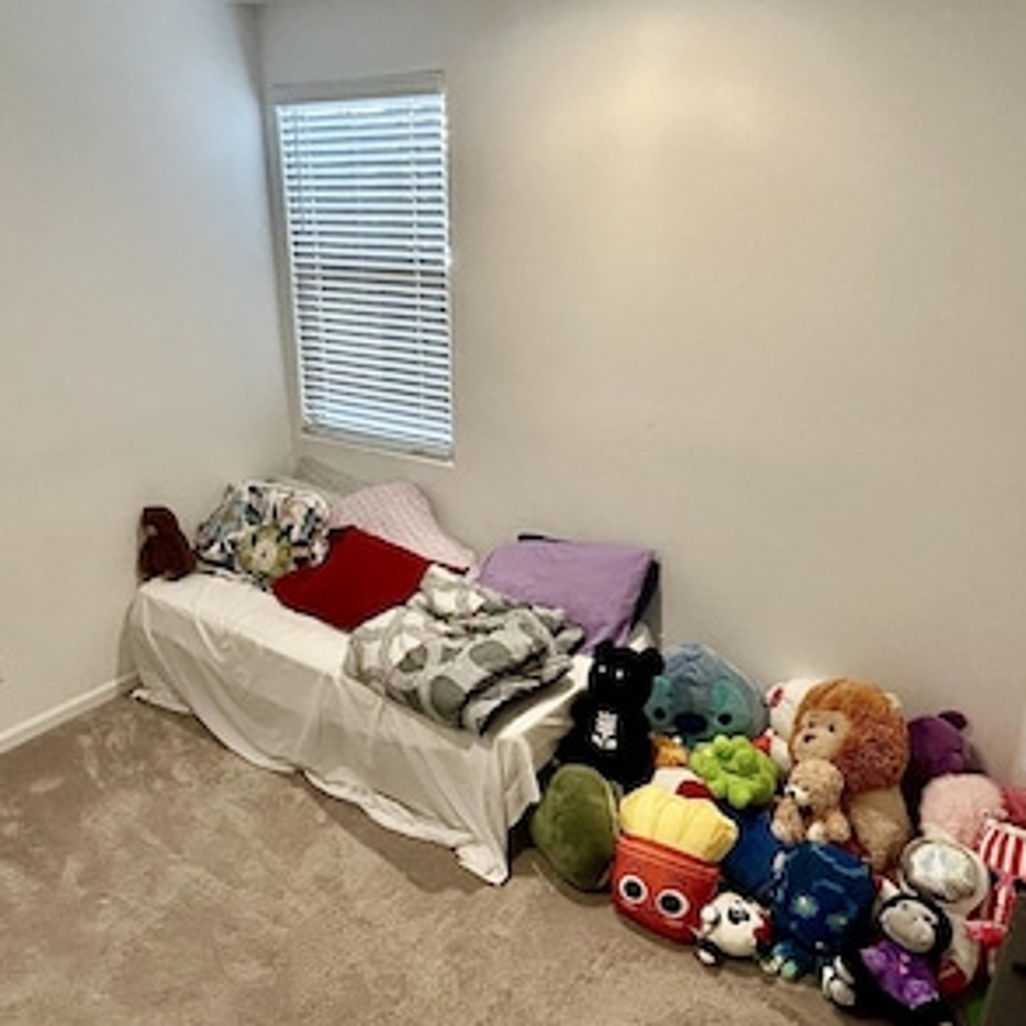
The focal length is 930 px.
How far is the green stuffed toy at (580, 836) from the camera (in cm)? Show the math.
Edges: (573, 763), (573, 891)
True size ~ 33.5 cm
Size in the image = 891 - 763 = 128 px
Depth = focal length * true size / size in the image = 930 * 33.5 / 128 = 243.4 cm
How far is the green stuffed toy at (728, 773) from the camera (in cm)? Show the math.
Edges: (687, 766), (779, 766)
True size ~ 24.3 cm
Size in the image = 779 - 687 = 92 px
Depth = focal length * true size / size in the image = 930 * 24.3 / 92 = 245.6 cm
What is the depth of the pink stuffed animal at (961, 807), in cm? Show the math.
Edges: (918, 812), (1006, 813)
True size ~ 21.4 cm
Size in the image = sqrt((1006 - 918)**2 + (813 - 812)**2) = 88 px
Depth = focal length * true size / size in the image = 930 * 21.4 / 88 = 226.2 cm
